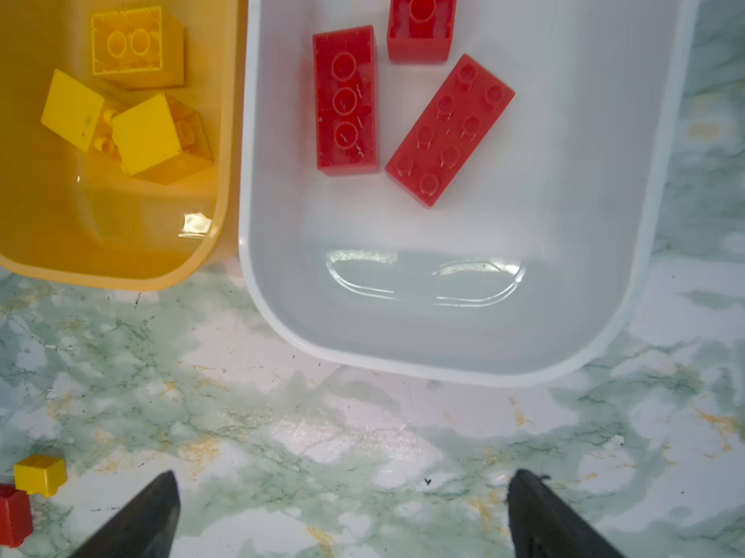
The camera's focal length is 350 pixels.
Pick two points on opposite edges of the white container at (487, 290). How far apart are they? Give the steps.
Real size ≈ 16.1 cm
Opposite edges: (241, 175), (663, 186)
Size in the image = √((663 - 241)² + (186 - 175)²) = 422 px
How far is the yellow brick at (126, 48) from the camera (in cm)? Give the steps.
Real size ≈ 5.4 cm
Opposite edges: (92, 50), (184, 45)
Size in the image = √((184 - 92)² + (50 - 45)²) = 92 px
Distance from the camera = focal length × real size / size in the image = 350 × 5.4 / 92 = 20.5 cm
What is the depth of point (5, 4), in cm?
19.9
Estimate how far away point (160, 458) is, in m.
0.261
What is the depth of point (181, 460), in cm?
25.8
